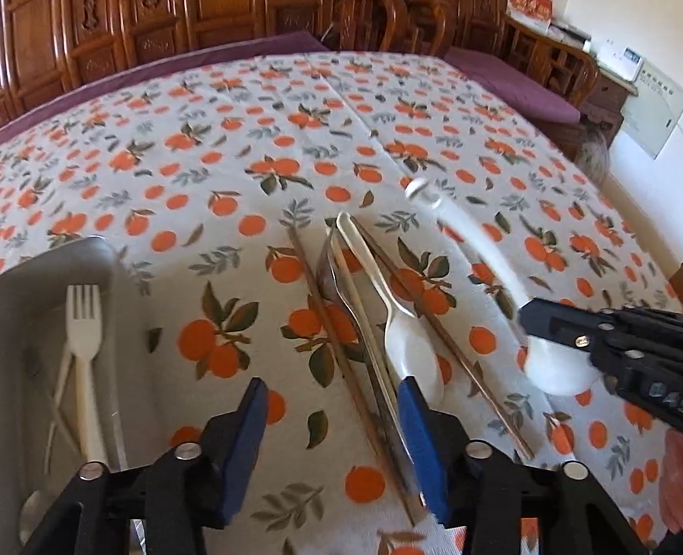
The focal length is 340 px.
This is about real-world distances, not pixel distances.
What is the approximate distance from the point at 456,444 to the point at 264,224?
0.211 meters

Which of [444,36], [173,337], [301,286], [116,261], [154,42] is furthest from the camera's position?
[154,42]

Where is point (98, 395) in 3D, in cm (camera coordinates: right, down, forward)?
(-14.8, 6.9, 15.8)

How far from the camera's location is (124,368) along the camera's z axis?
13.3cm

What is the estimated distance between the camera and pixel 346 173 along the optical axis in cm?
29.9

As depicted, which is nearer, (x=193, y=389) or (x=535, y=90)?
(x=193, y=389)

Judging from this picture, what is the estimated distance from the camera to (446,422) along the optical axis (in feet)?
0.301

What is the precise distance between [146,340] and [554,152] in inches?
20.99

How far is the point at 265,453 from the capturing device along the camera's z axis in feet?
0.516

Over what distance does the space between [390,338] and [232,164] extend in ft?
0.724

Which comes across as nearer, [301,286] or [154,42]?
[301,286]

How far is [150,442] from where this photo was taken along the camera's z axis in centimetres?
13.0

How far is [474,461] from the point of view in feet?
0.232

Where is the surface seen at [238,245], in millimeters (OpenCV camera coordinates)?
(-74, -24, 238)

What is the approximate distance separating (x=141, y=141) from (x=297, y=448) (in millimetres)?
363

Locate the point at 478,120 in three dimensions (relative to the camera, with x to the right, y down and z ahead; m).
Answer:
(0.192, -0.223, 0.415)

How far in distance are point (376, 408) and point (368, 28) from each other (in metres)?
0.873

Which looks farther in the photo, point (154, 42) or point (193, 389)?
point (154, 42)

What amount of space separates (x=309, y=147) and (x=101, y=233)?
8.32 inches

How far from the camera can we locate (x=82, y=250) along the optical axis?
165 mm

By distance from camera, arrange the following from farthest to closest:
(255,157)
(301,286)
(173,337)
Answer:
(255,157) > (301,286) > (173,337)

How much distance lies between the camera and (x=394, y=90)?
1.440ft

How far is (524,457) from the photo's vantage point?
0.163m
